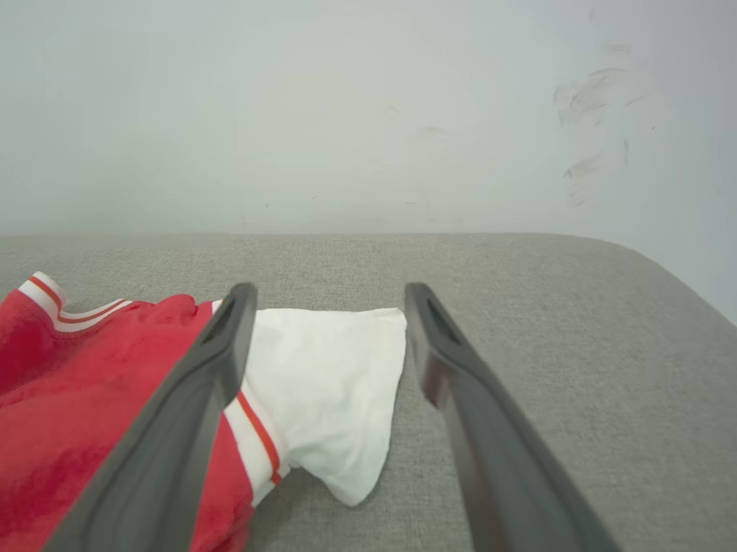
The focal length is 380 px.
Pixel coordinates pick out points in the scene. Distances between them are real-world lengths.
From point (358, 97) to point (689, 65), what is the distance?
1.350 feet

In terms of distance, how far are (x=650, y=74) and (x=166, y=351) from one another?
24.37 inches

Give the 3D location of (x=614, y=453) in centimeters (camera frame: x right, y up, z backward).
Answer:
(12.8, -9.2, -20.5)

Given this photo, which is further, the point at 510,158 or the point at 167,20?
the point at 510,158

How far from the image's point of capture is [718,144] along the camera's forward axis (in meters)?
0.54

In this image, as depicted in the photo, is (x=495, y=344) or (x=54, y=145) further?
(x=54, y=145)

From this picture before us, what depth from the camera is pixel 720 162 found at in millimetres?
553

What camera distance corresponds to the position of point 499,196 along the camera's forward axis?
562 millimetres

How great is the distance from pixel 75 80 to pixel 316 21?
321 mm

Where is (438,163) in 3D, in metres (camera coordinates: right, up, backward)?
(0.096, 0.156, -0.530)

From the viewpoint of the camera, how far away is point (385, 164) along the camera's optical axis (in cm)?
52.6

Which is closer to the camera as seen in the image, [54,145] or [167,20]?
[167,20]

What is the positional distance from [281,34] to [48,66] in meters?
0.31

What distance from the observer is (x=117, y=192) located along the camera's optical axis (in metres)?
0.52

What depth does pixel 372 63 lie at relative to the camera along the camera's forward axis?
1.496 feet

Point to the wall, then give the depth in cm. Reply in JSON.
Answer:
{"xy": [298, 115], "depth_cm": 48.2}

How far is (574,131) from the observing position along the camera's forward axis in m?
0.52

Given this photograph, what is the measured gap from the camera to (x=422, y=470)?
18.7cm
